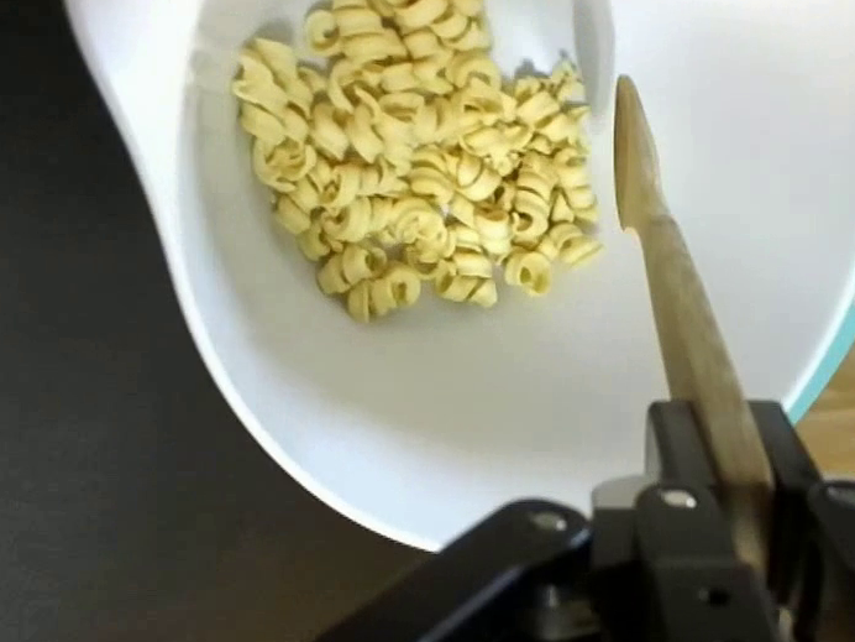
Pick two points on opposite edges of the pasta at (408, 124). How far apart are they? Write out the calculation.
Real size ≈ 15.9 cm
Opposite edges: (323, 5), (530, 294)
Size in the image = √((530 - 323)² + (294 - 5)²) = 355 px
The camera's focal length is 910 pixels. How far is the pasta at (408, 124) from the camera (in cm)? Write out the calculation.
Distance = focal length × real size / size in the image = 910 × 15.9 / 355 = 40.8 cm
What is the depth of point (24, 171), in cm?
35.2
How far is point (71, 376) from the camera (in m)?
0.385
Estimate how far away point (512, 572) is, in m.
0.111
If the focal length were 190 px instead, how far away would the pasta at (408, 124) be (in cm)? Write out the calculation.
Distance = focal length × real size / size in the image = 190 × 15.9 / 355 = 8.5 cm
